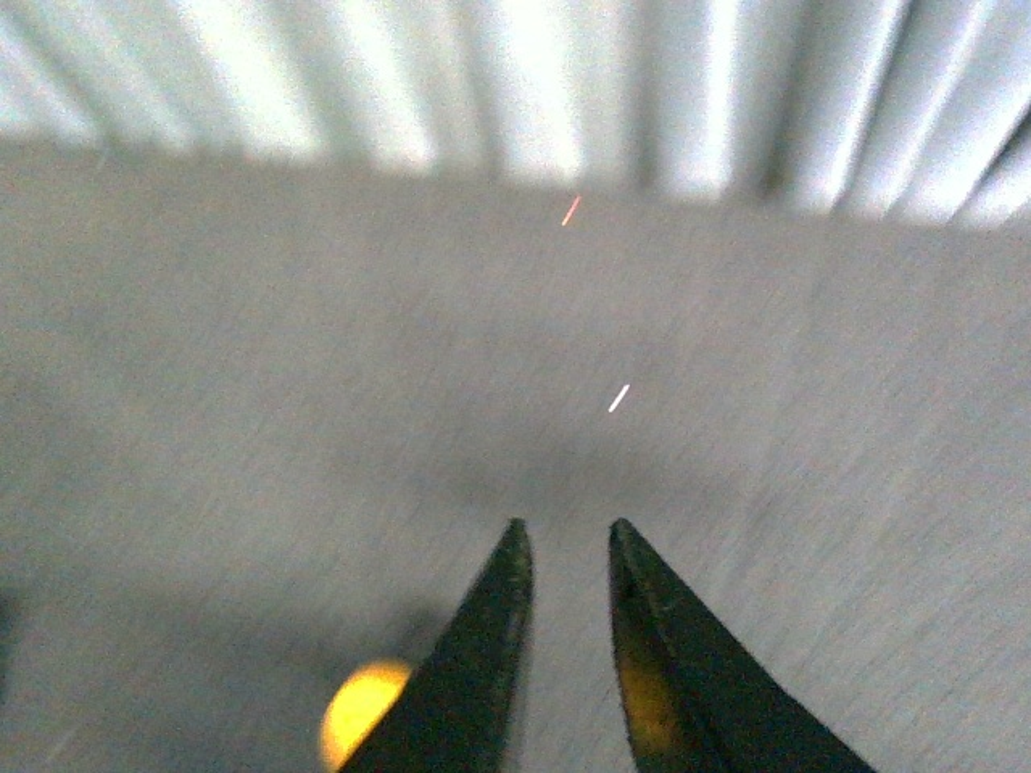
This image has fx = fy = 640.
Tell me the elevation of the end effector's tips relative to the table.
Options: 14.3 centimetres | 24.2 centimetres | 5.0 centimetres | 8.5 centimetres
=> 24.2 centimetres
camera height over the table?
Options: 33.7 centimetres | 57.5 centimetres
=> 33.7 centimetres
